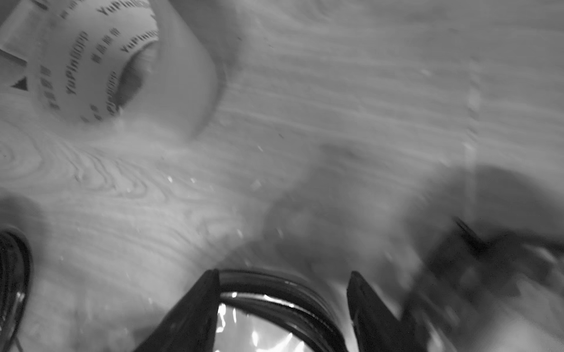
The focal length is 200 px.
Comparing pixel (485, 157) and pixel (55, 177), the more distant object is pixel (55, 177).
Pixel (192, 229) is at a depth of 5.3 inches.
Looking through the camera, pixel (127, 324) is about 5.2 inches away.
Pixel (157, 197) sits 5.5 inches from the camera.
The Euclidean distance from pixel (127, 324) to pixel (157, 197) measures 3.2 inches.
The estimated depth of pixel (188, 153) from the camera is 5.6 inches.
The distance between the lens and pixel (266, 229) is 5.0 inches.
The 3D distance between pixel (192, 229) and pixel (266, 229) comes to 2.0 inches.
